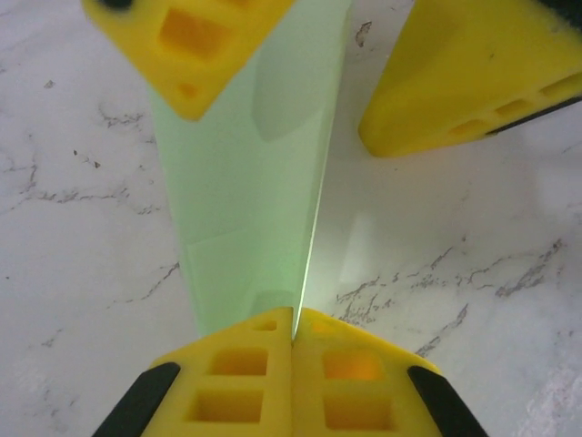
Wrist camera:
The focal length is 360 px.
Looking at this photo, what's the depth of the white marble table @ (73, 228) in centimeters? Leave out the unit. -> 11.8
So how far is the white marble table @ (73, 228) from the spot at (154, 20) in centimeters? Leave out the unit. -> 9.4
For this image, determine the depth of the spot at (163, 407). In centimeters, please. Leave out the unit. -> 5.2
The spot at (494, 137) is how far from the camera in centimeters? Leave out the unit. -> 12.8
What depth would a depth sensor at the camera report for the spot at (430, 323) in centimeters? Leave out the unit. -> 10.5
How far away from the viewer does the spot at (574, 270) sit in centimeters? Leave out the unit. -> 11.0
